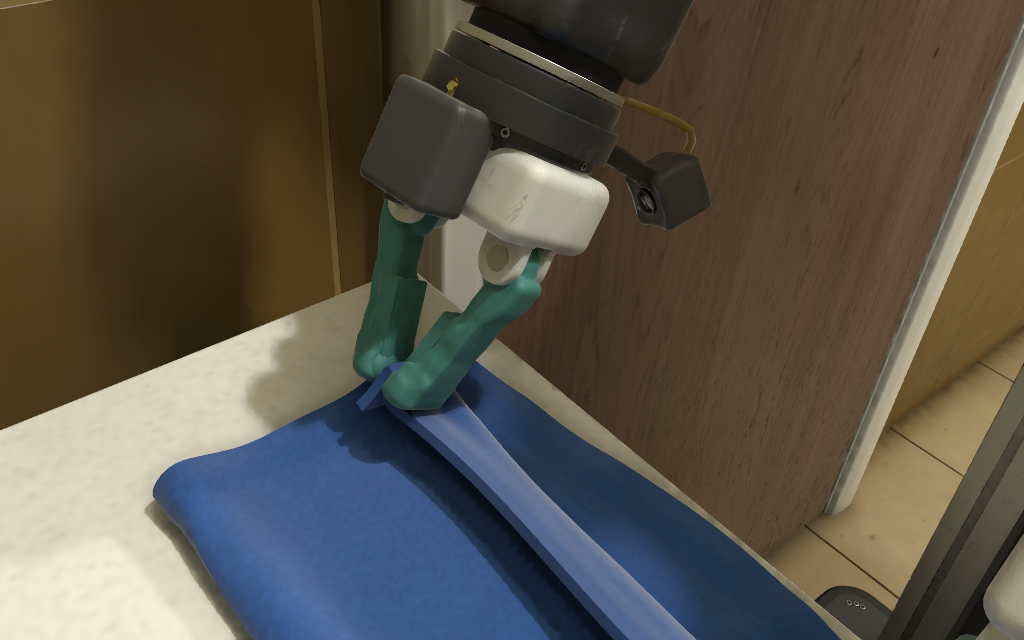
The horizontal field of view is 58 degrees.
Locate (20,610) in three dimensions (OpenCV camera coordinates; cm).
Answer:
(-16.3, 9.6, 30.5)

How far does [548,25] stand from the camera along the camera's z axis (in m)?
0.28

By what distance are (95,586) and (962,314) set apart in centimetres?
157.2

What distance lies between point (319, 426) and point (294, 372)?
4.9 cm

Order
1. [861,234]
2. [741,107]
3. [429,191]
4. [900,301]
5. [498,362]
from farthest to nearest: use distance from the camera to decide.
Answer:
[900,301]
[861,234]
[741,107]
[498,362]
[429,191]

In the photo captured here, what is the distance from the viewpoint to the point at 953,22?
0.88 metres

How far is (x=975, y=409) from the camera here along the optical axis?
5.614 ft

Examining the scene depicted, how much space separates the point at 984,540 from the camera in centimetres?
78.2

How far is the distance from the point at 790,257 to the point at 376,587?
0.71m

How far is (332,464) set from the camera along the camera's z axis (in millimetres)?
350

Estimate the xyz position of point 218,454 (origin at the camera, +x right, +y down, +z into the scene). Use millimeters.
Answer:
(-110, 50, 343)

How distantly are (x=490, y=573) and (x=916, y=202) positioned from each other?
91.1 cm

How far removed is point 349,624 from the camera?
11.63 inches

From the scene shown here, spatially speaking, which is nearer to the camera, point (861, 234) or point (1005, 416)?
point (1005, 416)

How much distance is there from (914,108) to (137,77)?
765 mm

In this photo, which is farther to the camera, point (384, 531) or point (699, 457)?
point (699, 457)

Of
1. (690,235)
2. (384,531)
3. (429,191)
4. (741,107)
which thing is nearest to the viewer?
(429,191)

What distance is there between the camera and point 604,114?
300 mm

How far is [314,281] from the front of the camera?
586 millimetres

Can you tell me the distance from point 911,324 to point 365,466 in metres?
1.07

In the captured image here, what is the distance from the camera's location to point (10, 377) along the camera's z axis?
48.3 cm

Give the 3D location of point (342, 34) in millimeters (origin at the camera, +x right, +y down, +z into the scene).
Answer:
(-93, -157, 506)

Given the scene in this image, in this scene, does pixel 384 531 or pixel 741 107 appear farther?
pixel 741 107
